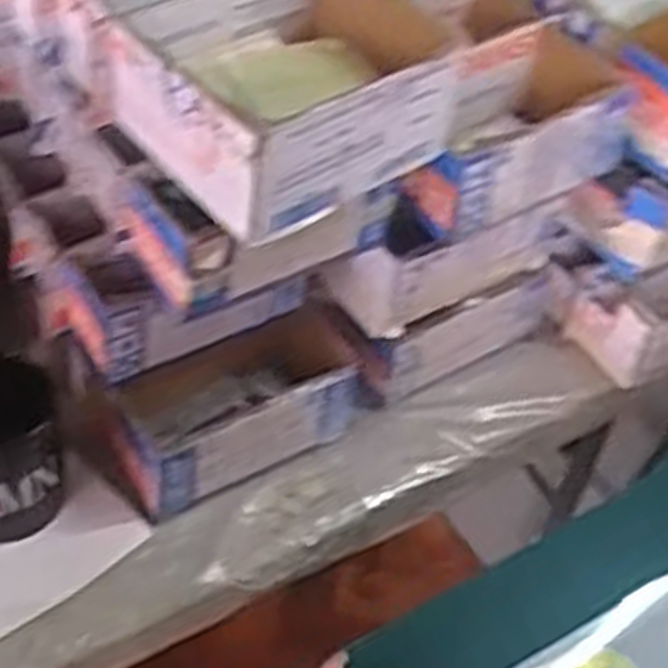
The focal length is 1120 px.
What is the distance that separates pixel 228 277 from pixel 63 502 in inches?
8.27

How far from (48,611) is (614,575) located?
0.336m

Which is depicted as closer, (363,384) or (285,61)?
(285,61)

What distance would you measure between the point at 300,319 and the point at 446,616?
0.285 metres

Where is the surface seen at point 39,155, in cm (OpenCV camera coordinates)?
(-20.1, -12.2, 74.9)

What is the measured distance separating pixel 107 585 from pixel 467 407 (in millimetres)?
293

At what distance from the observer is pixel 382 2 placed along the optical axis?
2.161ft

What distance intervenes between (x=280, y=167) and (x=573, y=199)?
0.303 metres

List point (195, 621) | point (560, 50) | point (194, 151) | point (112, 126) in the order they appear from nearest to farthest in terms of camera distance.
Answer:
point (194, 151) < point (112, 126) < point (195, 621) < point (560, 50)

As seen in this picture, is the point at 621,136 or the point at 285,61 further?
the point at 621,136

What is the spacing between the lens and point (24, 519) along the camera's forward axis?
29.41 inches

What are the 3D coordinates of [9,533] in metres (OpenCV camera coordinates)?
(-0.213, 0.130, 0.742)

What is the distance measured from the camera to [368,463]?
0.793 meters

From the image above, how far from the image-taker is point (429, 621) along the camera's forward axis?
1.854 feet

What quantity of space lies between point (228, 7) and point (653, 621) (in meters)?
0.411

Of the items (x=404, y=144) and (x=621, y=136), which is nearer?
(x=404, y=144)

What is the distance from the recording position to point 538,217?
0.779 meters

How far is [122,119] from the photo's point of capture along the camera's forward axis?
635 mm

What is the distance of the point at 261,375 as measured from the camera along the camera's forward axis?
31.92 inches

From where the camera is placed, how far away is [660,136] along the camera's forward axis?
76.3cm

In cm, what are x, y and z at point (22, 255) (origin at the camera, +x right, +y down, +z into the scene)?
(-21.1, -5.3, 74.9)

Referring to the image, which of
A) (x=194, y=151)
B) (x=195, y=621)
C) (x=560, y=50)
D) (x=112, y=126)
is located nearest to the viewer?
(x=194, y=151)

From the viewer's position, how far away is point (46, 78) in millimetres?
690
